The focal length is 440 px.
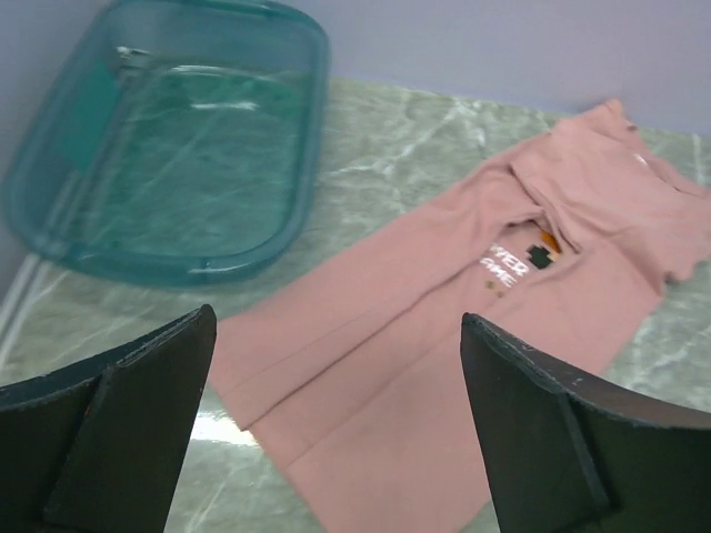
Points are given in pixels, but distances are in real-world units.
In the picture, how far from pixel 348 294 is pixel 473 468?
192 mm

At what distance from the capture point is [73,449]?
7.6 centimetres

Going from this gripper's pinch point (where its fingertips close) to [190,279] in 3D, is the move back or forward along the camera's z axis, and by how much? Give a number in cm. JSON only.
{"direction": "forward", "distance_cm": 18.9}

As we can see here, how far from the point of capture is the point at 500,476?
0.109 meters

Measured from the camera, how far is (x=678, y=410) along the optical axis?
0.071m

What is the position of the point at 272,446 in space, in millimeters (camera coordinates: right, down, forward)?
(-67, 147, 358)

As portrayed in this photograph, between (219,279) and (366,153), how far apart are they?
0.869ft

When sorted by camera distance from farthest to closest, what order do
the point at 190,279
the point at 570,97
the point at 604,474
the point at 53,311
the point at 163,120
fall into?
the point at 570,97
the point at 163,120
the point at 53,311
the point at 190,279
the point at 604,474

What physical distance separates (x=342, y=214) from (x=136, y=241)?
213 mm

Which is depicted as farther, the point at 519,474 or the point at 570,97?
the point at 570,97

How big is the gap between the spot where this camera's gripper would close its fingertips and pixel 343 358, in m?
0.261

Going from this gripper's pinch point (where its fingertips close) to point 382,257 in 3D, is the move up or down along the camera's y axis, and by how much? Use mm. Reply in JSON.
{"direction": "up", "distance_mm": 31}

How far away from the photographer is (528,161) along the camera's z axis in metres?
0.552

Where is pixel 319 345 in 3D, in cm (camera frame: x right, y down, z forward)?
(-3.2, 7.1, 40.4)

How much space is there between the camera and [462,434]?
1.252ft

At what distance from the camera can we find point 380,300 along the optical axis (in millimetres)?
434

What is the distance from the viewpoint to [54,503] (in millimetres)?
73

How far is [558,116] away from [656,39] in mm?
132

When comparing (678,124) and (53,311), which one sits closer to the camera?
(53,311)

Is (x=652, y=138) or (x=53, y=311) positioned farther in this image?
(x=652, y=138)

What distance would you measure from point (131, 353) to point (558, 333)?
430 millimetres

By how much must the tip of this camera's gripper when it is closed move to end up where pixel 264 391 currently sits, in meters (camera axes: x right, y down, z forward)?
(-0.072, 0.089, 0.229)

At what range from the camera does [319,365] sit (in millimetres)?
395

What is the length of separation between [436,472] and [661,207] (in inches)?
17.52

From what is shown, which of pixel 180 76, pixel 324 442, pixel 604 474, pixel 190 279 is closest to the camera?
pixel 604 474

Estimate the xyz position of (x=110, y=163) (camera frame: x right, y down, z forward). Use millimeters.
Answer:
(-267, -116, 472)

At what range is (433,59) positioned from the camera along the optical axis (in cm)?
56.3
